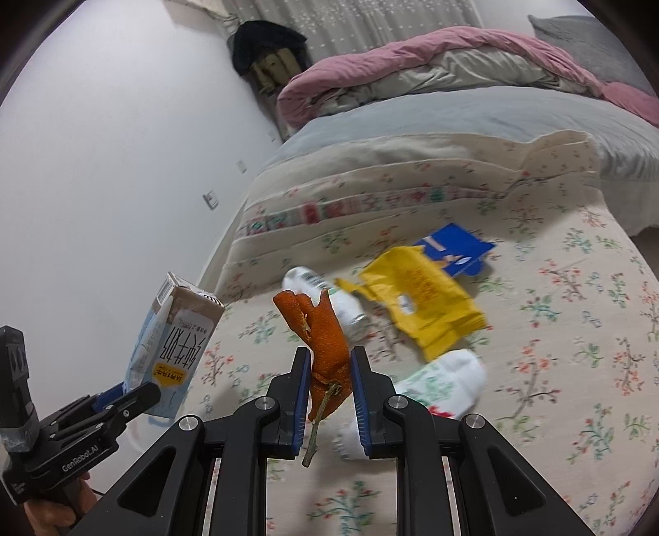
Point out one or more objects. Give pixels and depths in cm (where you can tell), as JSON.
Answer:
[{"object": "yellow wrapper", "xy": [424, 305], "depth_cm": 20.8}, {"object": "blue packet", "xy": [457, 248], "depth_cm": 23.6}, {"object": "floral bedspread", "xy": [556, 330]}, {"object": "orange peel", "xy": [321, 334], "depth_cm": 12.1}]

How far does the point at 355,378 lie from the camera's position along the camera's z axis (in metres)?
0.095

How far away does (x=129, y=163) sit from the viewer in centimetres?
64.1

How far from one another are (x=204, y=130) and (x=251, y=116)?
860mm

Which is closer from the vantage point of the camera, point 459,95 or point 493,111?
point 493,111

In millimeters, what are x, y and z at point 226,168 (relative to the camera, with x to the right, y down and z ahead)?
(-620, -725, 1293)

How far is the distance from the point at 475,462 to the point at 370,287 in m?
0.206

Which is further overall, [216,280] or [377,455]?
[216,280]

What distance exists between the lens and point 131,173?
0.652 metres

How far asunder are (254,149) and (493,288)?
197.6 centimetres

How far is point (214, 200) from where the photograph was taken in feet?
3.750

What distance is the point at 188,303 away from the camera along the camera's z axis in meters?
0.162

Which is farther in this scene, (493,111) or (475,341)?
(493,111)

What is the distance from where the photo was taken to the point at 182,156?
3.063 feet

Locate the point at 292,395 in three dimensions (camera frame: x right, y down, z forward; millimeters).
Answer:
(-13, 36, 81)

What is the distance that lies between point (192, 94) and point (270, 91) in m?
1.113

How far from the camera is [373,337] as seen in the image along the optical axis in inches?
9.05

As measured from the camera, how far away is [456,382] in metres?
0.147
